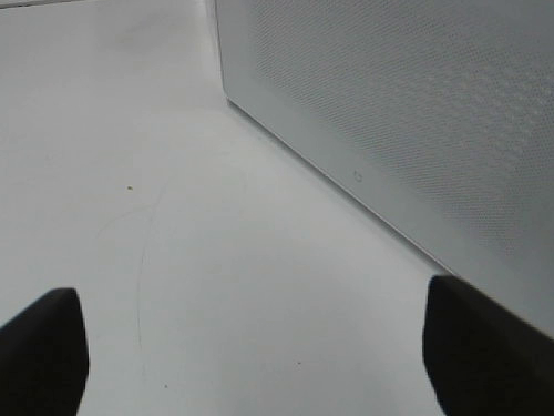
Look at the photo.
Q: Guess how far the point at (165,202) is from the lens. No need to be exact.
A: It's 0.47 metres away.
Q: Estimate depth: the point at (184,274). No need to be exact.
A: Estimated at 0.43 metres.
Q: Which has the lower depth value, the point at (120,138) or the point at (196,399)?
A: It's the point at (196,399).
Q: Pick the nearer of the point at (294,51) and the point at (52,301).
A: That's the point at (52,301).
Q: Can you tell if the point at (125,117) is more than 0.2 metres away from the camera?
A: yes
Q: distance the point at (196,399) and the point at (120,138)
No need to be exact.
A: Close to 0.27 metres.
